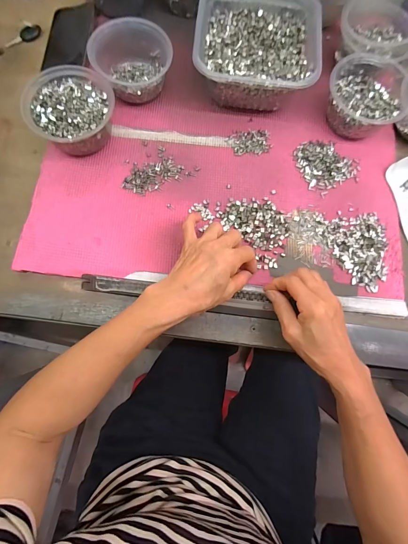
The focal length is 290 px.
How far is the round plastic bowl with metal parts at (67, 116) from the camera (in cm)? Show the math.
Opposite edges: (20, 111), (113, 111)
Real span ≈ 13.1 cm
Span in pixels = 113 - 20 = 93 px
Depth = focal length × real span / span in pixels = 290 × 13.1 / 93 = 40.8 cm
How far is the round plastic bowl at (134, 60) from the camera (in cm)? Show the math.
Opposite edges: (130, 16), (130, 104)
Real span ≈ 12.8 cm
Span in pixels = 104 - 16 = 88 px
Depth = focal length × real span / span in pixels = 290 × 12.8 / 88 = 42.2 cm
